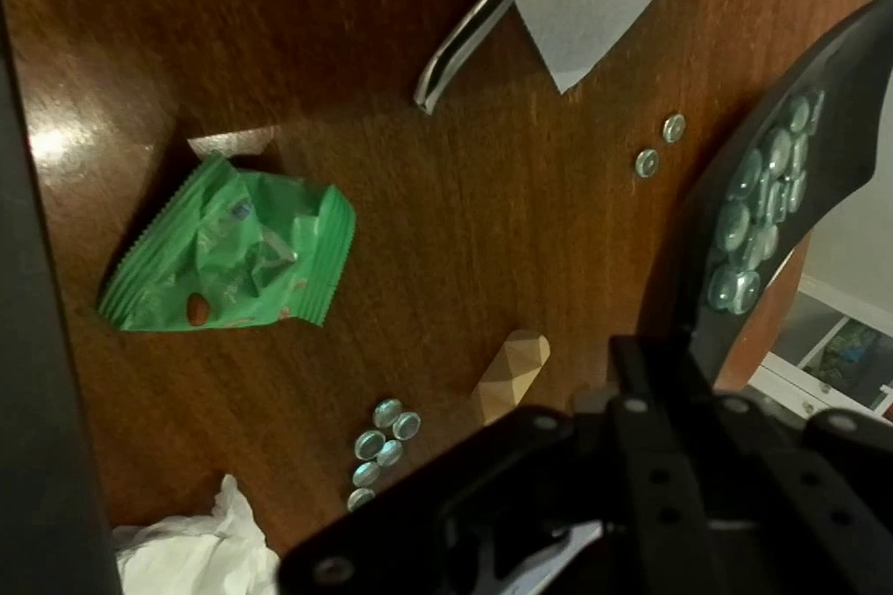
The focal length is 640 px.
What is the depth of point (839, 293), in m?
2.465
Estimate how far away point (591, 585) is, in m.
0.084
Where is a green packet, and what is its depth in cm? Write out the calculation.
Position in the image: (231, 265)
Edges: (141, 234), (335, 288)
Span in pixels = sqrt((335 - 141)^2 + (288 - 234)^2) = 201 px
Actual span ≈ 8.5 cm
Distance from the camera = focal length * actual span / span in pixels = 640 * 8.5 / 201 = 27.1 cm
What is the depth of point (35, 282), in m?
0.181
